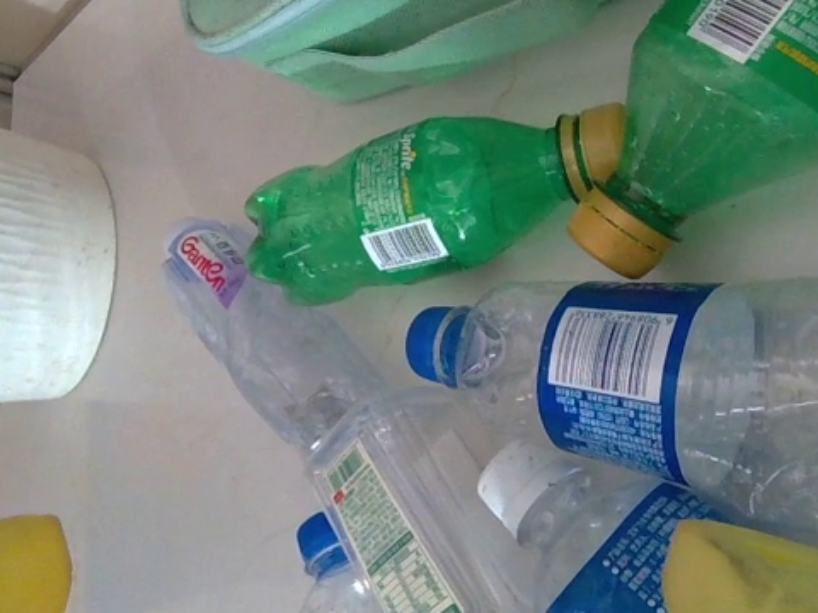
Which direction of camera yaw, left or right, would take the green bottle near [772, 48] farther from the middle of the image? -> left
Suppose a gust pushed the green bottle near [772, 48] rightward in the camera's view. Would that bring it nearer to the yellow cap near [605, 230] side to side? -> no
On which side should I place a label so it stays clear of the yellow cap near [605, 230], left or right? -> left
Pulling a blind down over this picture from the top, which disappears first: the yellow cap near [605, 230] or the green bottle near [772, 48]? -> the green bottle
